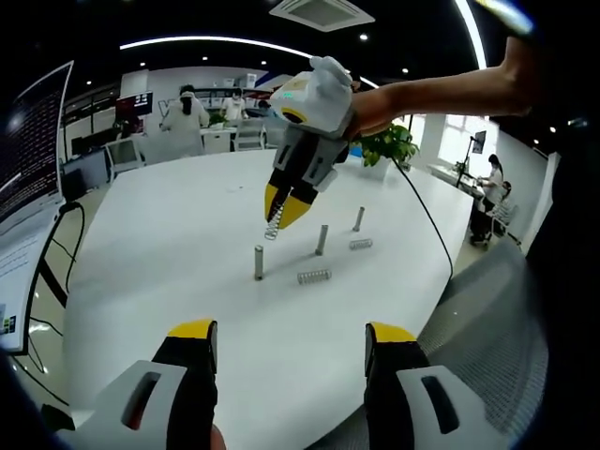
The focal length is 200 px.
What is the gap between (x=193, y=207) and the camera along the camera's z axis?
0.460 metres

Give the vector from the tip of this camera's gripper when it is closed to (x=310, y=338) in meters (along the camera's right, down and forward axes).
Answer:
(0.016, 0.069, 0.102)

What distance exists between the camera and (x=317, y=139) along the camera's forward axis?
218mm

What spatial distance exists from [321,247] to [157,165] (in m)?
0.973

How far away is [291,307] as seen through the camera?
25.7 centimetres

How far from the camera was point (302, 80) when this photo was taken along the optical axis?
14.9cm

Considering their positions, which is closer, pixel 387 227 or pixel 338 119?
pixel 338 119

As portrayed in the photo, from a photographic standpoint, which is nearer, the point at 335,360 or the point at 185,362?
the point at 185,362

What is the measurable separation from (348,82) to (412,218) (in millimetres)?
547

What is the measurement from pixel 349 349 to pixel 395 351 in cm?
16.3

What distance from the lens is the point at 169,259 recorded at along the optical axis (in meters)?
0.296

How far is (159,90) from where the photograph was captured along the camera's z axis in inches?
134.87

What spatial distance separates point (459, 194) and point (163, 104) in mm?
6500

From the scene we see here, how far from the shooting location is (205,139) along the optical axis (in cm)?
249.7

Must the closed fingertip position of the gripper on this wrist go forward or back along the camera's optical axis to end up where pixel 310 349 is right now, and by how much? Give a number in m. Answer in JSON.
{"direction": "forward", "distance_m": 0.090}

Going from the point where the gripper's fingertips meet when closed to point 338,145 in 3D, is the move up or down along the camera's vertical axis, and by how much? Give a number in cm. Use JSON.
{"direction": "up", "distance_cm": 15.5}

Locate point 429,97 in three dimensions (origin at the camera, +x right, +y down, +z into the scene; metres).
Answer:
(0.177, -0.178, 0.168)

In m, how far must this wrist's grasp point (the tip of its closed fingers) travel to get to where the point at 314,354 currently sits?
0.119

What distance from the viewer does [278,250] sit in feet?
1.168

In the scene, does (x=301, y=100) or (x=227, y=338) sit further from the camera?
(x=227, y=338)

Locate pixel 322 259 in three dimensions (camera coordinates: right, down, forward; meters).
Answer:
(0.050, 0.045, 0.350)

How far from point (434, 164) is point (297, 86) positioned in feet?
19.840

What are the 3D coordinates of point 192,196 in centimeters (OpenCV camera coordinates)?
(-29.7, -10.8, 51.5)

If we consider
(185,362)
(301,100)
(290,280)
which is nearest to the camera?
(185,362)

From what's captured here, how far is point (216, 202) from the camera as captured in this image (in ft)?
1.633

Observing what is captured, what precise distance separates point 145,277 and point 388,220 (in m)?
0.586

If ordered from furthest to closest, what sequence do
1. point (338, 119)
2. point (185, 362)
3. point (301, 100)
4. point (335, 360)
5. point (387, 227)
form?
point (387, 227)
point (335, 360)
point (338, 119)
point (301, 100)
point (185, 362)
